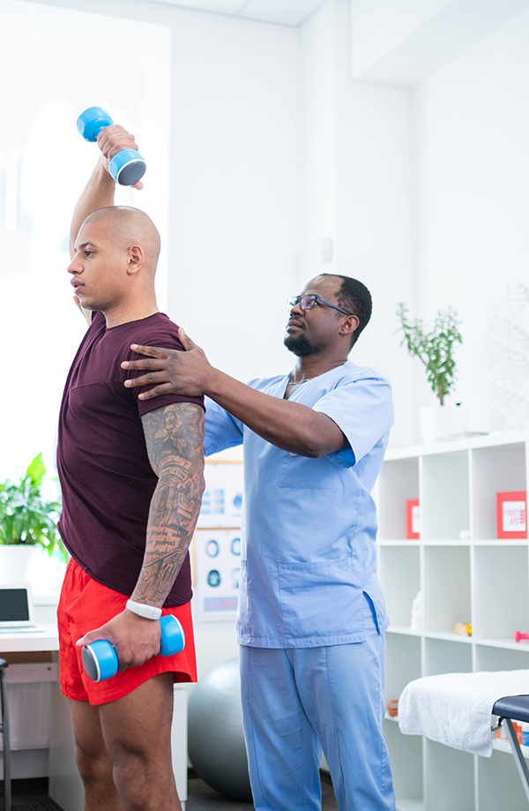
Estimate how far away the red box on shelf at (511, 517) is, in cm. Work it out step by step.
Endpoints: (511, 491), (512, 538)
Physical span ≈ 14.8 cm
Span in the image = sqrt((512 - 511)^2 + (538 - 491)^2) = 47 px
Focal length ≈ 830 px
Depth = focal length * physical span / span in the image = 830 * 14.8 / 47 = 261.4 cm
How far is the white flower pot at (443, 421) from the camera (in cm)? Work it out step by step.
Endpoints: (419, 422), (466, 422)
Physical span ≈ 16.5 cm
Span in the image = 466 - 419 = 47 px
Depth = focal length * physical span / span in the image = 830 * 16.5 / 47 = 291.4 cm
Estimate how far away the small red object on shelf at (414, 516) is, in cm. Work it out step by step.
Endpoints: (413, 499), (413, 539)
Physical span ≈ 14.8 cm
Span in the image = 539 - 499 = 40 px
Depth = focal length * physical span / span in the image = 830 * 14.8 / 40 = 307.1 cm
